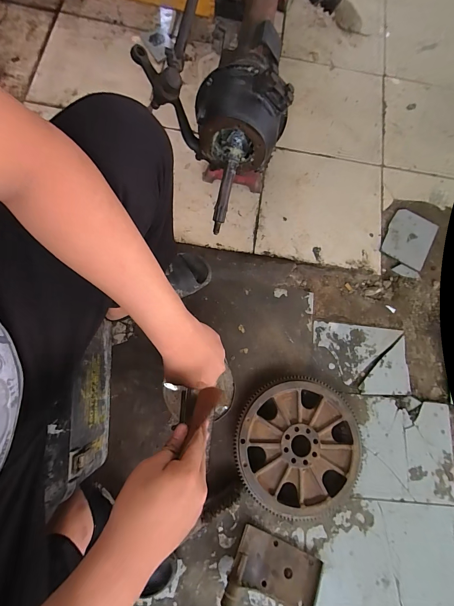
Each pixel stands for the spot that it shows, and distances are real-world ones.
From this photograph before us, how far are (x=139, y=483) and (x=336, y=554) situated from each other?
657mm

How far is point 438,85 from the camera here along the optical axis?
95.8 centimetres

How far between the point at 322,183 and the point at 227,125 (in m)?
0.467

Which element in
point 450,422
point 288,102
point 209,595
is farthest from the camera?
point 450,422

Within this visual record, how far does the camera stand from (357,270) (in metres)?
0.853

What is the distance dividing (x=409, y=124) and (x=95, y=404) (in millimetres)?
1226

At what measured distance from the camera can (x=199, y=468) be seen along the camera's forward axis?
31.0cm

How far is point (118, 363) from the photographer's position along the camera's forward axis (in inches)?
29.94

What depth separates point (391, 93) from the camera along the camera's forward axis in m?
0.954

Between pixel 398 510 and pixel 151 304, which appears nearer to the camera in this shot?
pixel 151 304

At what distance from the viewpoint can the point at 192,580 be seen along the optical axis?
652 mm

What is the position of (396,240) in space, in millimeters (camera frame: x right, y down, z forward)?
(503, -185, 865)

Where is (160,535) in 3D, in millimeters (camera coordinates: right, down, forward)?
(-63, 220, 277)

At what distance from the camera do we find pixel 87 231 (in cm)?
29.0

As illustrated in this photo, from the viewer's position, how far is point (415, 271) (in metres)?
0.842

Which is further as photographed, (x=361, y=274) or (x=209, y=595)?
(x=361, y=274)

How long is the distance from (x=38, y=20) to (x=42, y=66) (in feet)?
0.494

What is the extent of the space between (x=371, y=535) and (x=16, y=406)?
31.64 inches

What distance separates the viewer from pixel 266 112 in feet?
1.773

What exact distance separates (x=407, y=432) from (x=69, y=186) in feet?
2.937

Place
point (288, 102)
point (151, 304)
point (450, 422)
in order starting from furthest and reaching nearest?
point (450, 422), point (288, 102), point (151, 304)

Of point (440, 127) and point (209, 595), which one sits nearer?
point (209, 595)

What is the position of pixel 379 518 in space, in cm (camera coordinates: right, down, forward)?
(36.6, 51.8, 70.0)
